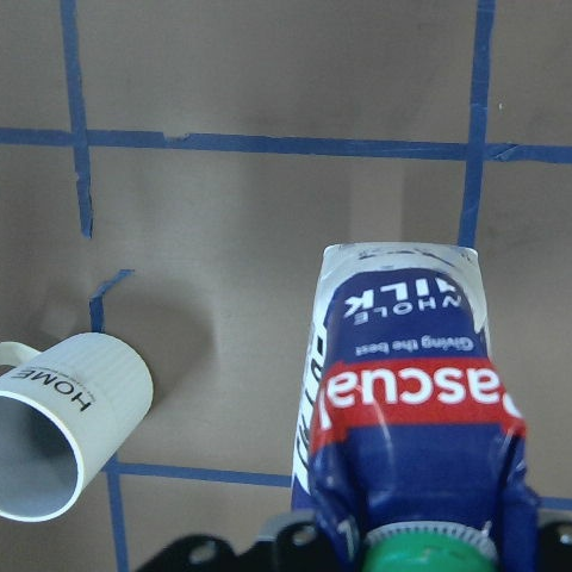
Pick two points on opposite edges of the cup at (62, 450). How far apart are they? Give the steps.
Real size ≈ 10.7 cm
Opposite edges: (62, 341), (62, 513)
Size in pixels = 513 − 341 = 172 px
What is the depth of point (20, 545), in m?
0.444
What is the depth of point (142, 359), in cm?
38.7
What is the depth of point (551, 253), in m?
0.340
